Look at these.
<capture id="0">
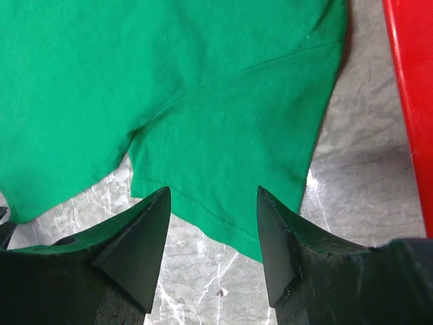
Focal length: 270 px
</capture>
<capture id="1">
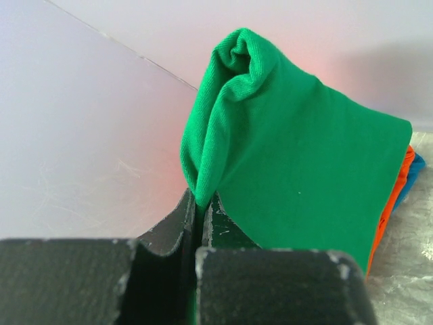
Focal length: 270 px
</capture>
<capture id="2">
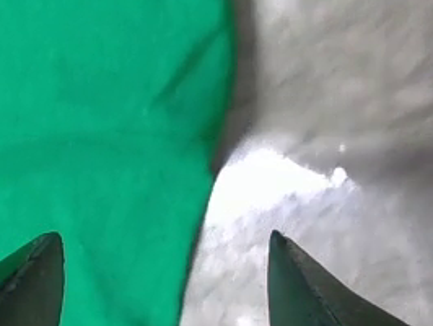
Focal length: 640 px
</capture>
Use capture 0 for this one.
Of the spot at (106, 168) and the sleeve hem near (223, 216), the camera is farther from the spot at (106, 168).
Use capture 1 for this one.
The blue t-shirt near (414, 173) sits 30.8 centimeters from the camera.
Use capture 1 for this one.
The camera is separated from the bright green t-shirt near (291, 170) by 15.9 centimeters.
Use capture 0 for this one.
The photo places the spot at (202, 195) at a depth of 23.9 centimeters.
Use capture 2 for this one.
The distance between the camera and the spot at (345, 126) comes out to 17.0 centimeters.
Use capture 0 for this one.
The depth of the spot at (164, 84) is 22.6 centimeters.
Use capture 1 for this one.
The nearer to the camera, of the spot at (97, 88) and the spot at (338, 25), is the spot at (338, 25).
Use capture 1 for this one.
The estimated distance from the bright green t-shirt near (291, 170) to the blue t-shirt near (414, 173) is 24.1 centimeters.
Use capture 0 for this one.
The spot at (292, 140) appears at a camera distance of 18.5 centimeters.
